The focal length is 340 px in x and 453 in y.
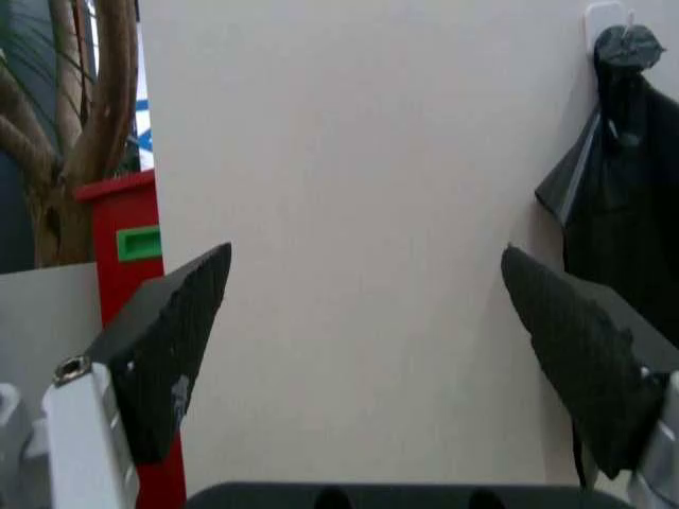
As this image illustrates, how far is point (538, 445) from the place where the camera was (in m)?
0.460

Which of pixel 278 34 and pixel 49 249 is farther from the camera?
pixel 49 249

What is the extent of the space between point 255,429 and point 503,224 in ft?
1.250

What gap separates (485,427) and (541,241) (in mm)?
201

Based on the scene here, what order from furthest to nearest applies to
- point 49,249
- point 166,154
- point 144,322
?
point 49,249 → point 166,154 → point 144,322

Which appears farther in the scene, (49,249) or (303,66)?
(49,249)

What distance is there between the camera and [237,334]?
0.439 meters

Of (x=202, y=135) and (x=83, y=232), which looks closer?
(x=202, y=135)

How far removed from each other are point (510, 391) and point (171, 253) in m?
0.462

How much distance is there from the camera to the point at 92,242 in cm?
74.2

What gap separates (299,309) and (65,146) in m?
0.788

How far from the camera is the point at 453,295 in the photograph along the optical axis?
0.452m

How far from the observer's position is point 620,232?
0.432 m

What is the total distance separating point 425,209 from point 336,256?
4.91 inches

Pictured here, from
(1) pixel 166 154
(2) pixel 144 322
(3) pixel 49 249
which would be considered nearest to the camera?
(2) pixel 144 322

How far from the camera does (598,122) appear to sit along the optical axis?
42.0cm

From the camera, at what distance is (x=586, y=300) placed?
0.087 metres

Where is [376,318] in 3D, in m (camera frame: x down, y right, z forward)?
(0.059, 0.049, 0.447)

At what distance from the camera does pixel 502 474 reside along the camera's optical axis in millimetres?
455

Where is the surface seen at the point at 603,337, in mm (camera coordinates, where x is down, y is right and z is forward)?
(14, 61, 79)

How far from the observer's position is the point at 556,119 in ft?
1.494

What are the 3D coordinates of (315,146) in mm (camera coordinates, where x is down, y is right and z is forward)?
(-107, -29, 441)

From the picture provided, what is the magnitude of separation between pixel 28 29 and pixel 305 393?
101.5cm
